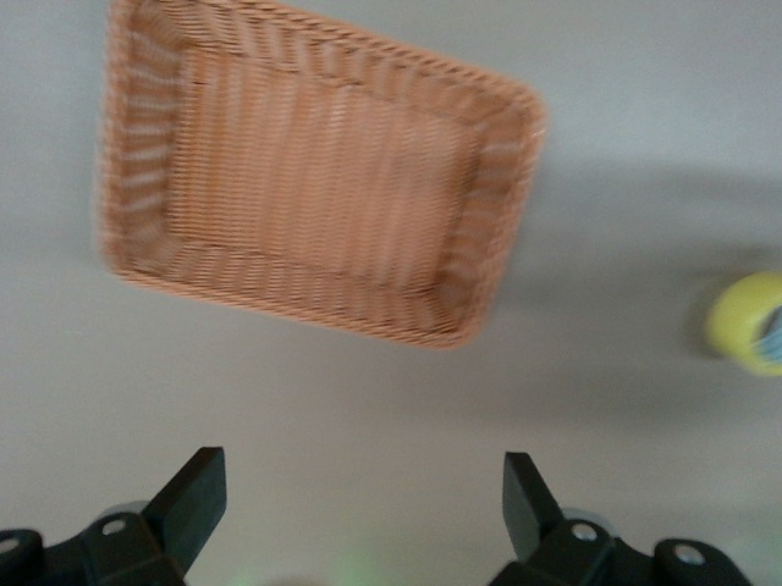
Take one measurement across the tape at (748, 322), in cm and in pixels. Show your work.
Actual span ≈ 10.1 cm
Edges: (743, 278), (743, 366)
Apparent span = 366 - 278 = 88 px
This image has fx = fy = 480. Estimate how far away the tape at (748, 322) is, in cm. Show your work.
Depth = focal length · actual span / apparent span = 480 · 10.1 / 88 = 55.1 cm
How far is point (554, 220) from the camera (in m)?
0.492
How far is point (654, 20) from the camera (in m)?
0.435
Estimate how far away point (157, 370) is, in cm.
50.4
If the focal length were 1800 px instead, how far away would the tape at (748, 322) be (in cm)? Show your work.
Depth = focal length · actual span / apparent span = 1800 · 10.1 / 88 = 206.6 cm
